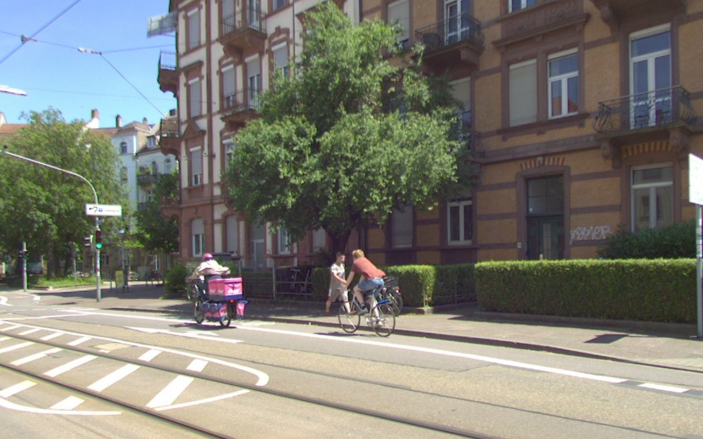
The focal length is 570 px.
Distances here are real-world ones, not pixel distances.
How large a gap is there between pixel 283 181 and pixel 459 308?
596 centimetres

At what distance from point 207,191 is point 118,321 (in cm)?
1584

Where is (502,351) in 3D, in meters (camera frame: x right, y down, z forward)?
(2.30, 1.96, 8.59)

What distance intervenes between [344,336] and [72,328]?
22.2 ft

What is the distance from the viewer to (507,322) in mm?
11576

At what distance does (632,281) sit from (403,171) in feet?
20.7

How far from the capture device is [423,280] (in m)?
14.4

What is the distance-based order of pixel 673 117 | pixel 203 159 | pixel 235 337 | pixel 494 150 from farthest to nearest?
pixel 203 159 → pixel 494 150 → pixel 673 117 → pixel 235 337

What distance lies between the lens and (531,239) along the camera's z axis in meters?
18.2

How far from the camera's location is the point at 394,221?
864 inches

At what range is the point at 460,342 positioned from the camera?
9.52 m

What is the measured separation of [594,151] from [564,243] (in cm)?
279

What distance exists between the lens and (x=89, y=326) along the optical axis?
1392 cm

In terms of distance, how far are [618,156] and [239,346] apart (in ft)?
39.5

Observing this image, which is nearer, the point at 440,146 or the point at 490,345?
the point at 490,345

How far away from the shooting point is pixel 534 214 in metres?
18.1

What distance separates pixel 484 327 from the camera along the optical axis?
36.0 ft

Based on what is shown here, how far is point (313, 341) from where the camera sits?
10139 mm

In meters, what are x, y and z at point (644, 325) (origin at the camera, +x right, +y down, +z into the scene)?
(5.37, 1.88, 10.30)

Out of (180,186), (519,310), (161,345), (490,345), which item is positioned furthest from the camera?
(180,186)

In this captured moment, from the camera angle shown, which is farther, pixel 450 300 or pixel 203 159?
pixel 203 159

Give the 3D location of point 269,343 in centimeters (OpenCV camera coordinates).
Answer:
(-143, 212, 993)

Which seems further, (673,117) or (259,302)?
(673,117)
